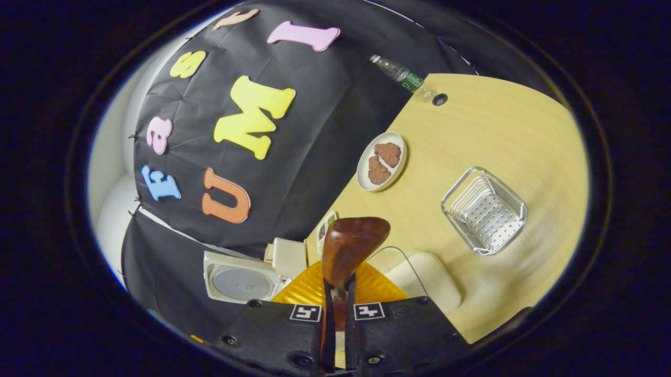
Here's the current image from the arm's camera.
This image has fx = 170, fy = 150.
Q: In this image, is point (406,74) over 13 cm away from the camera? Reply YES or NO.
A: YES
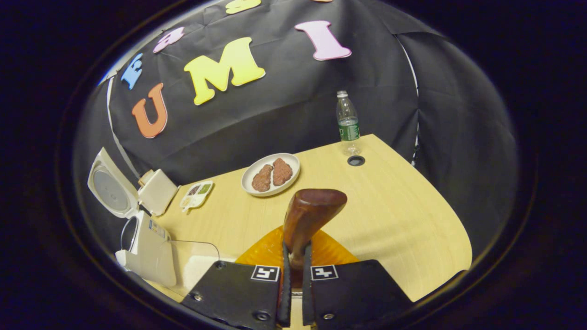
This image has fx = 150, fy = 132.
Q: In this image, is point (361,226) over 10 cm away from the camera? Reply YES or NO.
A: YES
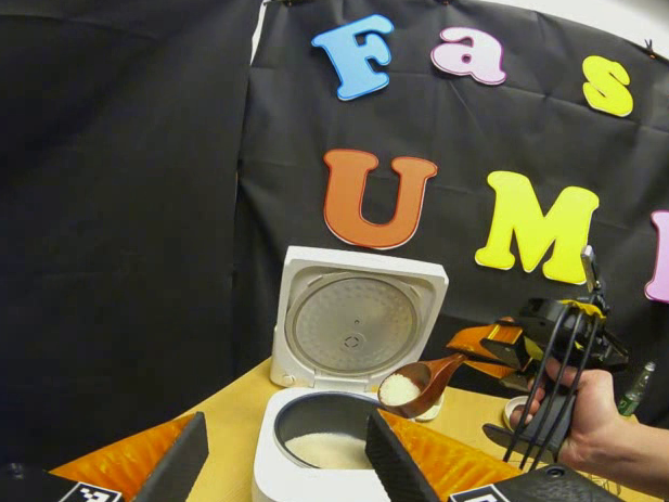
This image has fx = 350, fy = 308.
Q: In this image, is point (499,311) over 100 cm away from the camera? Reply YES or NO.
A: NO
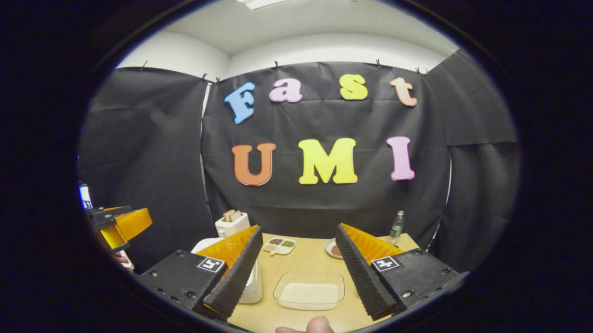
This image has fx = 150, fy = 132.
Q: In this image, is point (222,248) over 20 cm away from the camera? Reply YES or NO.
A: NO
